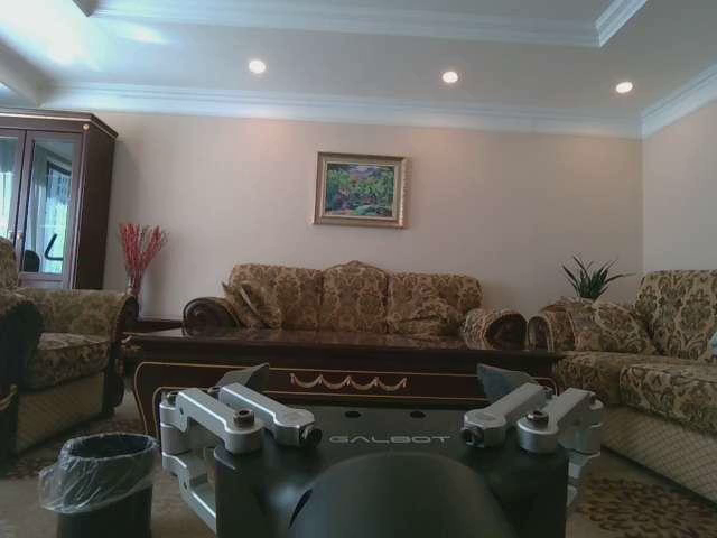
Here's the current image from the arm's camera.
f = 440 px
Can you measure the long dark table at (337, 359) to point (714, 317) in meters? A rough figure will do. Reply in plain English. Looks like 1.8 metres.
If I'm looking through this camera, how far away is the long dark table at (337, 359) in meters? A rough figure will do. Reply in plain English. Roughly 1.6 metres.
Is the bin at (102, 481) nearer than 2 metres to the camera or not? Answer yes or no. yes
Of point (714, 317) and point (150, 187), which is a longer way from the camera? Reply in plain English. Looks like point (150, 187).
Which is further into the scene, point (456, 54) or point (90, 99)? Reply in plain English. My answer is point (90, 99).
Can you tell me which is farther away, point (113, 314) or point (433, 198)? Reply in plain English. Point (433, 198) is the more distant one.
